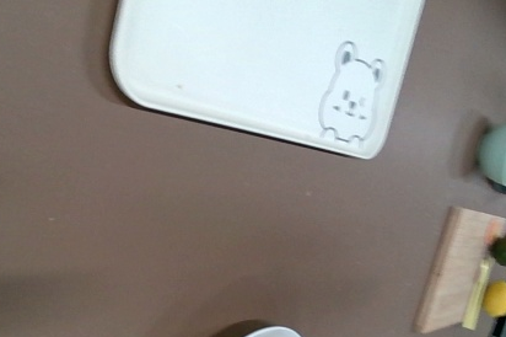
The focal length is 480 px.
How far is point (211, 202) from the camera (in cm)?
40.0
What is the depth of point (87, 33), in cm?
28.7
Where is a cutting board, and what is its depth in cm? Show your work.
Position in the image: (469, 230)
Endpoints: (441, 327), (479, 212)
Apparent size = √((479 − 441)² + (327 − 212)²) = 121 px
True size ≈ 23.6 cm
Distance = focal length × true size ÷ apparent size = 480 × 23.6 ÷ 121 = 93.6 cm
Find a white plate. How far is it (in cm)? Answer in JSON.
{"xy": [269, 5], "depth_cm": 38.5}
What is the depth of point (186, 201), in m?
0.379
